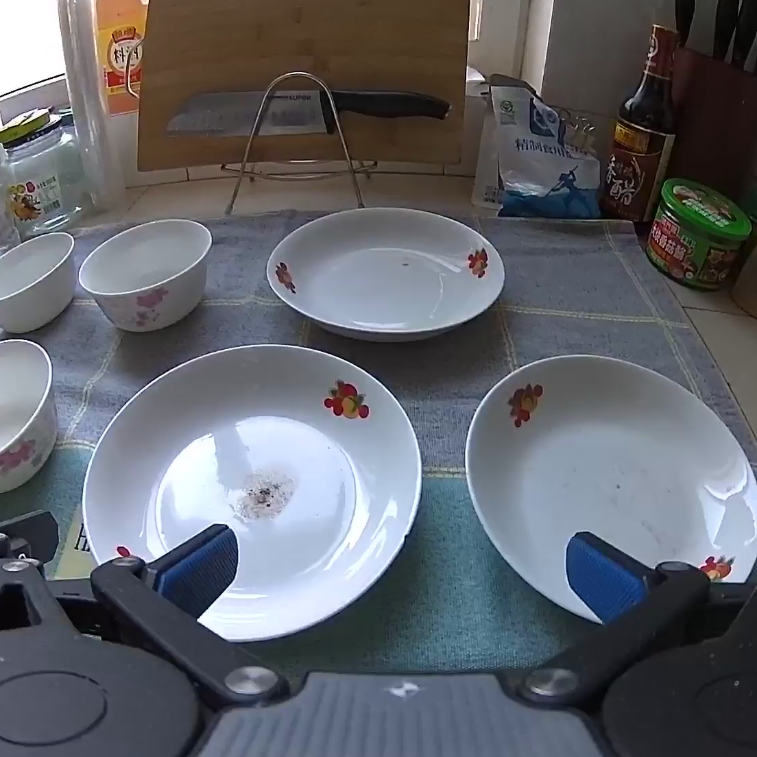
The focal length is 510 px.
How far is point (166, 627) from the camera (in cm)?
6.5
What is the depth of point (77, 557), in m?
0.240
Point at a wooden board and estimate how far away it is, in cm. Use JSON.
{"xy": [361, 20], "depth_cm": 41.0}
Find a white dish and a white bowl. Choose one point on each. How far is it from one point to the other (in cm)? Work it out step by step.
White dish: pixel (369, 273), depth ≈ 41.6 cm
White bowl: pixel (164, 265), depth ≈ 38.9 cm
Offset across the image ≈ 17.6 cm
Depth offset = 41.6 - 38.9 = 2.7 cm
Distance = √(offset across the image² + depth offset²) = √(17.6² + 2.7²) = 17.8 cm
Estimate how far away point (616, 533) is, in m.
0.265
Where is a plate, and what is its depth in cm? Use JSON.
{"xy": [289, 447], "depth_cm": 29.4}
